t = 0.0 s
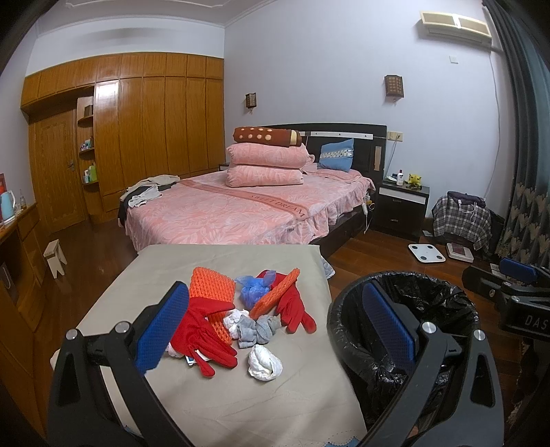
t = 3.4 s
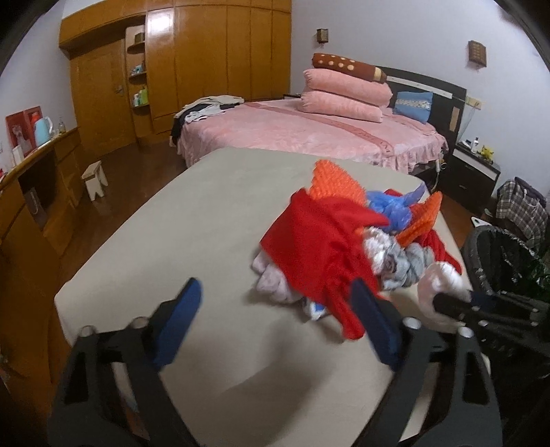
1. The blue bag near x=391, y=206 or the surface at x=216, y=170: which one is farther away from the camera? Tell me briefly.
The surface at x=216, y=170.
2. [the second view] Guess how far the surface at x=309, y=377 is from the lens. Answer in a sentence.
The surface at x=309, y=377 sits about 14 centimetres away.
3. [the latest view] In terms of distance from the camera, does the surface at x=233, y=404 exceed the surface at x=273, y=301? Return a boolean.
false
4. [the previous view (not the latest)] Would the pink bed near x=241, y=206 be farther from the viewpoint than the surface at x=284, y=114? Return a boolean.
false
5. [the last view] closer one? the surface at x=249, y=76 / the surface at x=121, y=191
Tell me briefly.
The surface at x=121, y=191.
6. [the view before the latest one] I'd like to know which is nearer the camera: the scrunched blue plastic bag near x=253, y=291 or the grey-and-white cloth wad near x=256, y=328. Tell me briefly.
The grey-and-white cloth wad.
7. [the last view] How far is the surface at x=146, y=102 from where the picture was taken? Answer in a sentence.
The camera is 216 centimetres from the surface at x=146, y=102.
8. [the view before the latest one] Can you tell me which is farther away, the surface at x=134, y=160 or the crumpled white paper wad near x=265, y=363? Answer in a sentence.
The surface at x=134, y=160 is further away.
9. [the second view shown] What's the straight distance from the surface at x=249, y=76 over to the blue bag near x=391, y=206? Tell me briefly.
341 centimetres
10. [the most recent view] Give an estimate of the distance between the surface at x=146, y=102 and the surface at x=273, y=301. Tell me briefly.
Approximately 323 centimetres.
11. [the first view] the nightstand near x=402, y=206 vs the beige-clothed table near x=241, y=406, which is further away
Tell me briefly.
the nightstand
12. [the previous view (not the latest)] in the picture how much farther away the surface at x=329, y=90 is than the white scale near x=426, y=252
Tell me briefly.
Roughly 65 centimetres farther from the camera.
